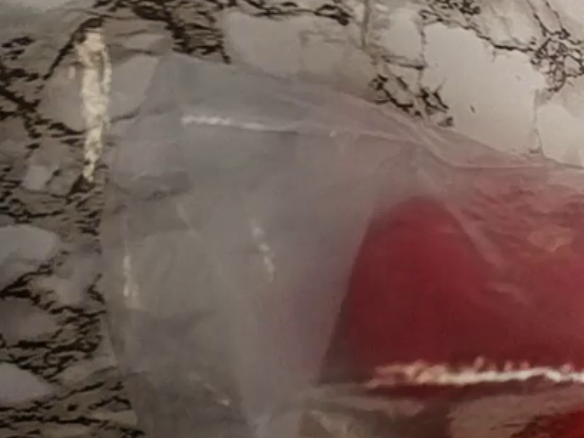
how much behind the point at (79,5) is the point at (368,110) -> 3.3 cm.
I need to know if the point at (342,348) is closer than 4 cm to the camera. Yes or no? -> No.
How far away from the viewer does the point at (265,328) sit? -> 9.5 cm.
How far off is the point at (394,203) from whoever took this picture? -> 11.2 cm.
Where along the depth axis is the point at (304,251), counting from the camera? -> 10.1 cm.
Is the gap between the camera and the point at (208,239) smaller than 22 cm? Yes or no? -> Yes.
